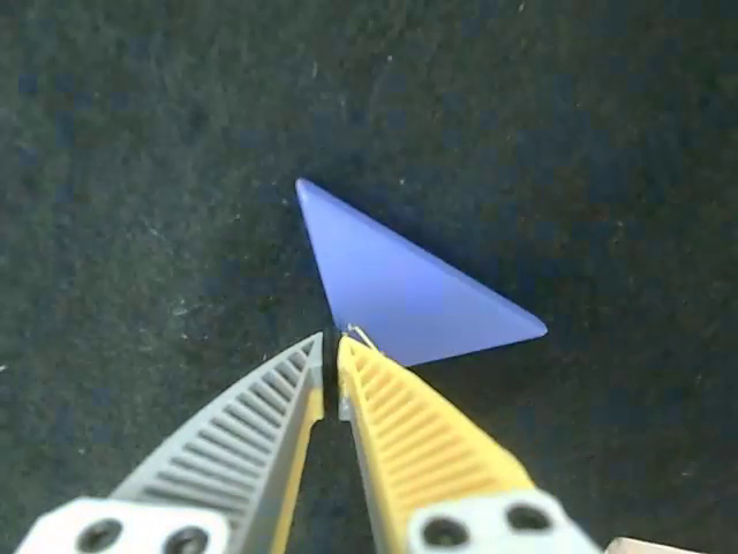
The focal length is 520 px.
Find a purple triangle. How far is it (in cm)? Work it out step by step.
Location: (399, 289)
Edges: (372, 339), (425, 250)
Size in pixels = sqrt((425 - 372)^2 + (339 - 250)^2) = 104 px
Physical size ≈ 2.4 cm
Depth = focal length * physical size / size in pixels = 520 * 2.4 / 104 = 12.0 cm
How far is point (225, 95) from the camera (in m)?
0.11
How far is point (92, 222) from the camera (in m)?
0.12
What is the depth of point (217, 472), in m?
0.08
